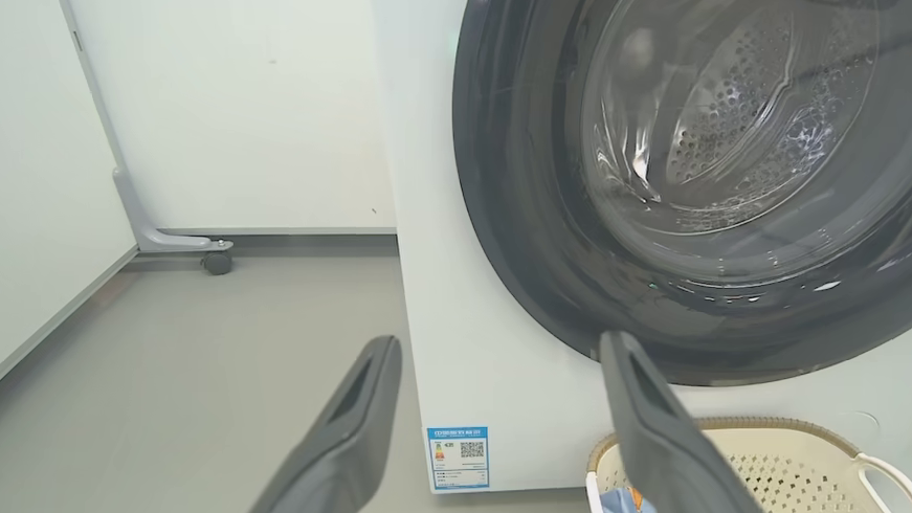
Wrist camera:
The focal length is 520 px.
<question>Tell me how wide the small blue label seen at x=460, y=444 is. Give it in mm.</question>
<answer>64 millimeters</answer>
